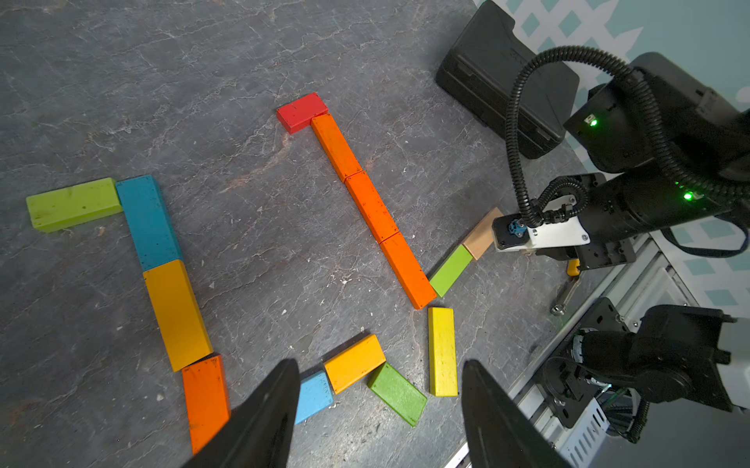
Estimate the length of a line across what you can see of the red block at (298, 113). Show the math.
True size ≈ 6.3 cm
Endpoints: (281, 123), (322, 101)
Size in the image = √((322 − 281)² + (123 − 101)²) = 47 px
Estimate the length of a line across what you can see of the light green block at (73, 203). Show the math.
True size ≈ 3.3 cm
Endpoints: (69, 187), (79, 224)
Size in the image = √((79 − 69)² + (224 − 187)²) = 38 px
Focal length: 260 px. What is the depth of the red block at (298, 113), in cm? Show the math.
Distance from the camera = focal length × true size ÷ size in the image = 260 × 6.3 ÷ 47 = 34.9 cm
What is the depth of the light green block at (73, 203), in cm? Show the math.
Distance from the camera = focal length × true size ÷ size in the image = 260 × 3.3 ÷ 38 = 22.6 cm
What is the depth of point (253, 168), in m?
0.315
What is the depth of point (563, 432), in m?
0.331
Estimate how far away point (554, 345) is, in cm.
36.9
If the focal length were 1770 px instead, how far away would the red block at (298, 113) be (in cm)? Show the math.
Distance from the camera = focal length × true size ÷ size in the image = 1770 × 6.3 ÷ 47 = 237.3 cm
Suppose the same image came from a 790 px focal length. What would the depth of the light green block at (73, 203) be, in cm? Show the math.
Distance from the camera = focal length × true size ÷ size in the image = 790 × 3.3 ÷ 38 = 68.6 cm
